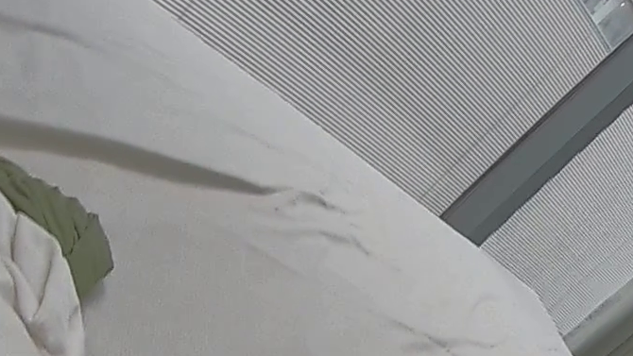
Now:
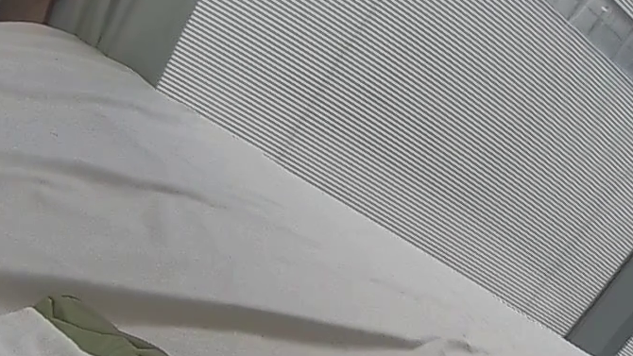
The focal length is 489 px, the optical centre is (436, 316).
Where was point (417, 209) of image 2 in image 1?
[306, 70]
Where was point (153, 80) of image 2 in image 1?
out of view
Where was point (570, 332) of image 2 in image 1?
[446, 212]
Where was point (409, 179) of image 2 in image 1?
[301, 40]
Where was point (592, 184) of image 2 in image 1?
[486, 69]
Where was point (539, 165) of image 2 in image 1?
[435, 43]
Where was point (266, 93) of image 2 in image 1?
out of view
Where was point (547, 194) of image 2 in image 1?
[439, 73]
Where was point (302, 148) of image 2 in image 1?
out of view
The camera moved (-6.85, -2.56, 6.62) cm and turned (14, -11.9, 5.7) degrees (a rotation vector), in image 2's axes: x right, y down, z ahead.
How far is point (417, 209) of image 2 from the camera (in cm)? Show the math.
Same point in image 1: (306, 70)
Lens distortion: too large to triangulate
Estimated depth ≈ 120.6 cm
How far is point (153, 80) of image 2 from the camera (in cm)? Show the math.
Same point in image 1: out of view, so can't triangulate
Estimated depth ≈ 86.1 cm
